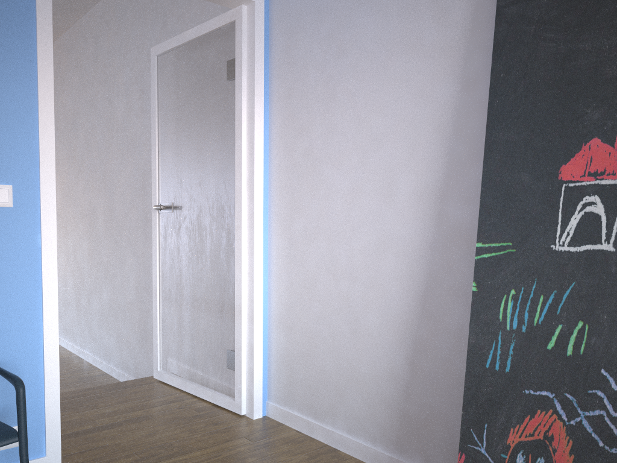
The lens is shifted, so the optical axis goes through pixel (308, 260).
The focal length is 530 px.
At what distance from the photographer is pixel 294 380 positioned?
2.60m

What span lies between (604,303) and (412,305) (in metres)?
0.76

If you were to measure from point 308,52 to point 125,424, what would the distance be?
1991 millimetres

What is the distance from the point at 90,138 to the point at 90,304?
1.48m

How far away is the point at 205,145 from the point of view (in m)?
2.92

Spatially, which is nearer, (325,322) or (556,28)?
(556,28)

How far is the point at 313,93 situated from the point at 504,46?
0.99m

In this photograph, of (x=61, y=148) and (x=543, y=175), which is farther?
(x=61, y=148)

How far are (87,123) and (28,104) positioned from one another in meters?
2.99

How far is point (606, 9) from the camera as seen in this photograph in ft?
4.63

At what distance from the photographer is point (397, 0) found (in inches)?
80.3

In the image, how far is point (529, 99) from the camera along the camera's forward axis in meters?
1.56

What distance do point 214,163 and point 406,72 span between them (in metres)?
1.23

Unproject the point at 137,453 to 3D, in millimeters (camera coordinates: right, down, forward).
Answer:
(-738, 832, 2305)

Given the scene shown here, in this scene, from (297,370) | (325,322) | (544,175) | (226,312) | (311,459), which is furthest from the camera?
(226,312)

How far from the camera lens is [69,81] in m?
5.09

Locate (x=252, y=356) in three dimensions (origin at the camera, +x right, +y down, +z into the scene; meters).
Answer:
(-0.28, 0.49, 2.71)

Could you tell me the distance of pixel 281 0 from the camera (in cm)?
258

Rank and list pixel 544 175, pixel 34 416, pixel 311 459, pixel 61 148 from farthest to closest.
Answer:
pixel 61 148, pixel 311 459, pixel 34 416, pixel 544 175

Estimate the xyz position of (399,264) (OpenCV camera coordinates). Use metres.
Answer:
(0.35, 0.01, 2.07)

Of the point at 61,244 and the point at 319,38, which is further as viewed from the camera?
the point at 61,244

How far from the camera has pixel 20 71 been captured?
1963mm

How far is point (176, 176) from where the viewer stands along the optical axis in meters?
3.15
